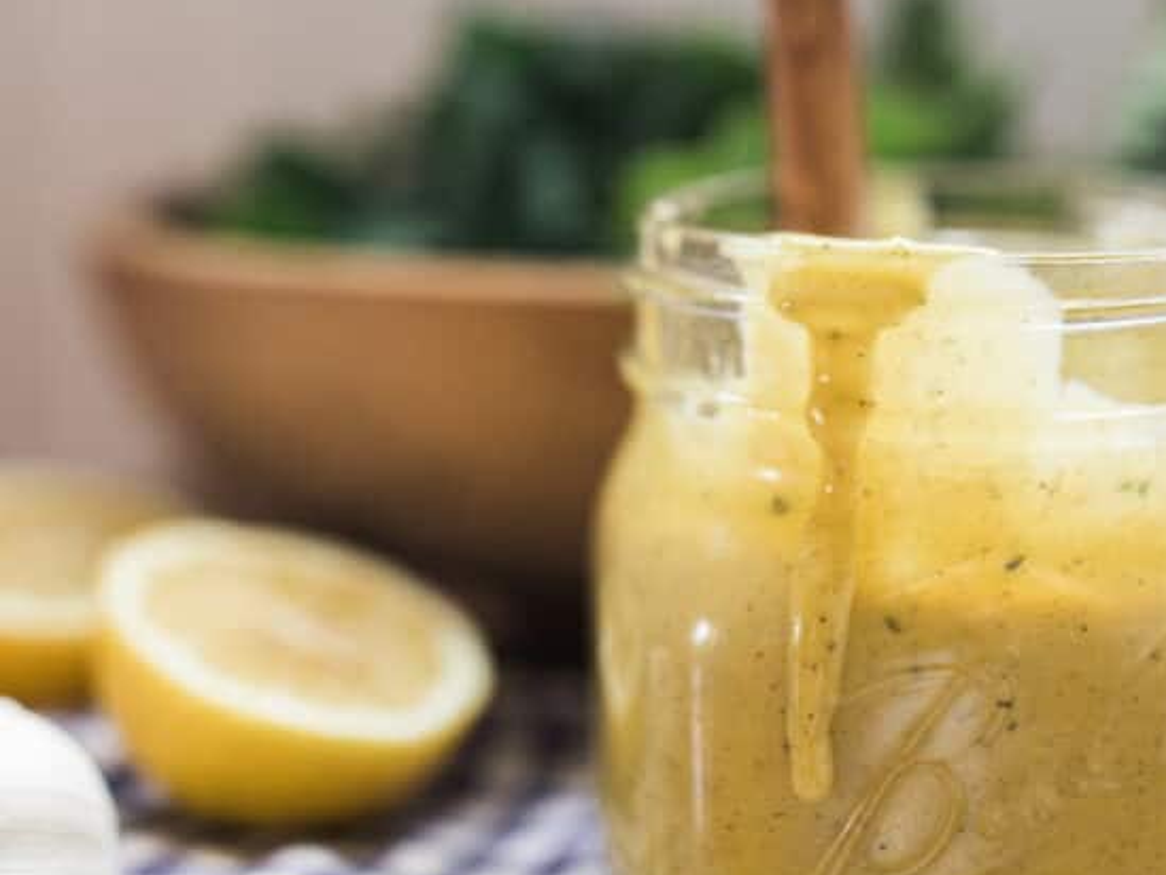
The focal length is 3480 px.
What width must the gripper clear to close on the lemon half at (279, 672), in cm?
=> I'd put it at 5.2 centimetres.
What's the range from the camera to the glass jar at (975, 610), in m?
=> The camera is 0.401 metres from the glass jar at (975, 610).
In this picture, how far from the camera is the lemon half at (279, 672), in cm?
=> Roughly 47.3 centimetres from the viewpoint.
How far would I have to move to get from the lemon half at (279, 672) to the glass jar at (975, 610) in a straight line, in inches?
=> Just about 4.6 inches.
